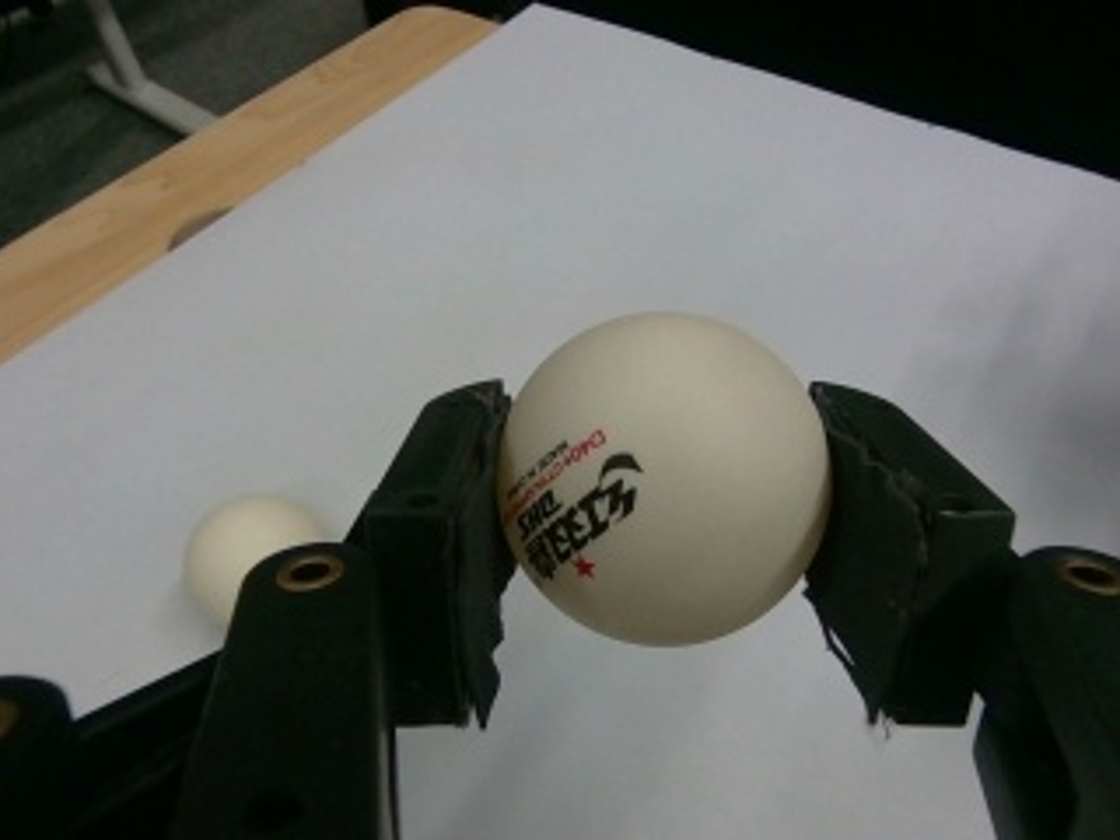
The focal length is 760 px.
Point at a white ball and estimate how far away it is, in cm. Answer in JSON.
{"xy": [663, 463], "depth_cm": 6.7}
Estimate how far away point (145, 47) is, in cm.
169.0
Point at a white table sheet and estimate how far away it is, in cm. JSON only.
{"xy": [603, 176], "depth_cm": 36.8}
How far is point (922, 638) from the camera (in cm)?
6.8
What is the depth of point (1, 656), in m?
0.227
